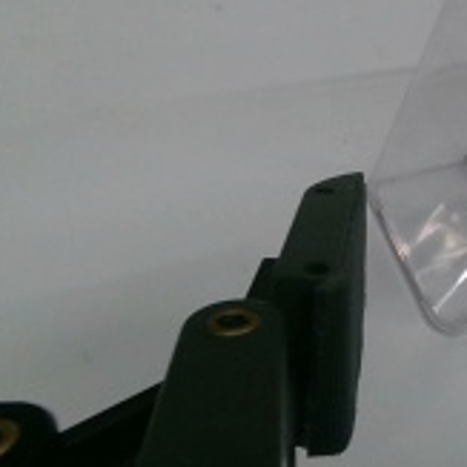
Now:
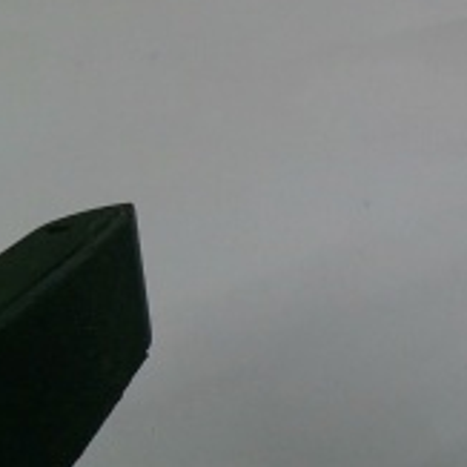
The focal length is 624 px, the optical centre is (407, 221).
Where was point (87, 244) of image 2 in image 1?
on the gripper
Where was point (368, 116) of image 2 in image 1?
[120, 218]
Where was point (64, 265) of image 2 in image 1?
on the gripper
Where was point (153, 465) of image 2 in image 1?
out of view
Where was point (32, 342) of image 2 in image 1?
on the gripper
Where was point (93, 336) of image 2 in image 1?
on the gripper
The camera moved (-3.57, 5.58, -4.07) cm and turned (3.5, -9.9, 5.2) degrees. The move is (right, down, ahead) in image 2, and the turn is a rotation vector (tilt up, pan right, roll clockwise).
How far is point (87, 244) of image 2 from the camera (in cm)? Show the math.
In image 1: it moves with the camera, so can't triangulate
Depth by eye ~ 7.5 cm
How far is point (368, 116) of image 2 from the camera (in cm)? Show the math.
In image 1: (120, 218)
Lens distortion: small
With the camera's turn undone = (120, 218) rotated by (-3.5, 9.9, -5.2) degrees = (244, 275)
Disparity in y = 275 - 116 = 159 px
Pixels from centre = 275 - 221 = 54 px
Depth = (focal length * move down - pixels from centre * move ahead) / disparity = (624 * 5.58 - 54 * (-4.07)) / 159 = (3481.92 - (-219.78)) / 159 = 3701.7 / 159 = 23.3 cm
